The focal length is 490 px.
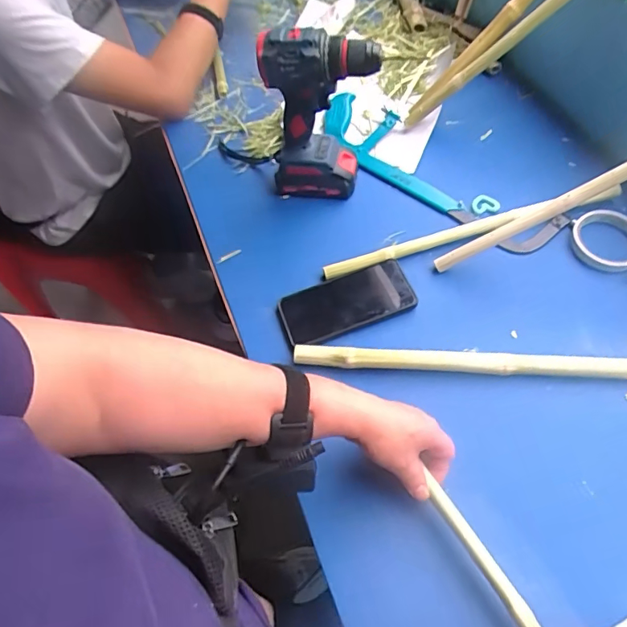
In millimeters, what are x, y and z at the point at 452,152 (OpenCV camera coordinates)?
(227, -262, 777)

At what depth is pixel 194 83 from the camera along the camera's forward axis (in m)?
0.84

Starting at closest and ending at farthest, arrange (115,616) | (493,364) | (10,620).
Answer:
(10,620), (115,616), (493,364)

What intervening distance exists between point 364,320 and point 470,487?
224 millimetres

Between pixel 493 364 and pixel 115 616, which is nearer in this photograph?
pixel 115 616

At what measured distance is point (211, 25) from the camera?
2.625 ft

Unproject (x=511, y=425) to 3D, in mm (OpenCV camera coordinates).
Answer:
(215, 121, 518)

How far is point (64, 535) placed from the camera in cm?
20.9

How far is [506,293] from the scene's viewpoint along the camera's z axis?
611mm

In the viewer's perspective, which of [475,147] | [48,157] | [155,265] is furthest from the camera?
[155,265]

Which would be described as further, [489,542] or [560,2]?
[560,2]

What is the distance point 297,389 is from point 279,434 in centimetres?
3.9

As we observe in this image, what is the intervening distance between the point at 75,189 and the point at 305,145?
604 mm

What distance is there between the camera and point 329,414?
411 mm

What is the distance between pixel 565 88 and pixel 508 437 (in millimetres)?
540

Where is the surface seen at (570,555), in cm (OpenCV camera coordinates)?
(24.6, 23.1, 45.6)

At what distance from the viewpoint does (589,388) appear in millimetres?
525

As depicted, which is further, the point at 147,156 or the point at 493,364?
the point at 147,156

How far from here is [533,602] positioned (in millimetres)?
439

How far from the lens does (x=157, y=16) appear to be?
985mm

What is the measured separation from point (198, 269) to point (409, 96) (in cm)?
100.8

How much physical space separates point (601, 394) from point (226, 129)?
2.190 feet

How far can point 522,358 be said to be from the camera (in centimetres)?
54.0
